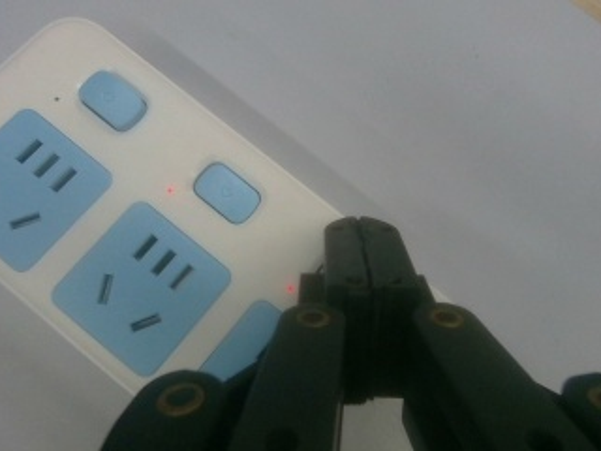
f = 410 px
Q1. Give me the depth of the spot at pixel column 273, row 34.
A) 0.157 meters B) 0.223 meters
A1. A

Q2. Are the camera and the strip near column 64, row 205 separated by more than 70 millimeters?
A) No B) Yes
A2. B

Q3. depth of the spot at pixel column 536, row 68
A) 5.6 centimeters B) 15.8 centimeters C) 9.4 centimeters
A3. B

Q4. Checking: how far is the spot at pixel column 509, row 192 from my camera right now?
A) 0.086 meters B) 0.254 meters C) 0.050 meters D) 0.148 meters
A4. D

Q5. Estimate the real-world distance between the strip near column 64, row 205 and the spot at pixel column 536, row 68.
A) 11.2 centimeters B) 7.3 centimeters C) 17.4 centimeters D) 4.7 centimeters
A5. C

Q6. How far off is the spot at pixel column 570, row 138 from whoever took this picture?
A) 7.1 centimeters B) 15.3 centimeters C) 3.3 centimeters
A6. B

